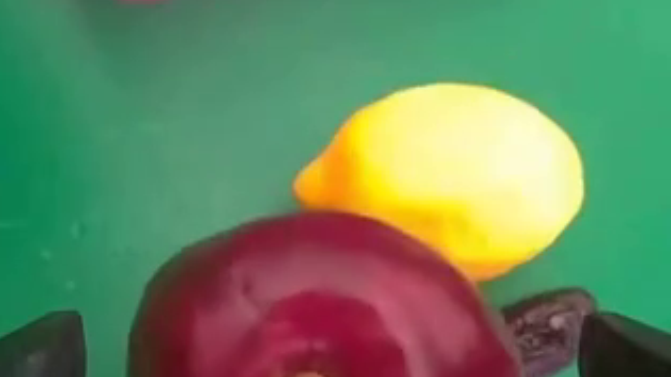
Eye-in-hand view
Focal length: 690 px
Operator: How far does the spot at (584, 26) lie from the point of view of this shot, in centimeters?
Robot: 23.5 cm.
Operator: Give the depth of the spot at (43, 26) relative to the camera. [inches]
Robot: 8.1 in.
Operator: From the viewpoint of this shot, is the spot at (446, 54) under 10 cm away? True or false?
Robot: False.
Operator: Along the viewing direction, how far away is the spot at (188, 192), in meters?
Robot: 0.197 m.
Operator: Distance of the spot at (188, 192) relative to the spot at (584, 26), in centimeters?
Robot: 13.9 cm.
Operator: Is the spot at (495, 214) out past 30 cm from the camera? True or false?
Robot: False.
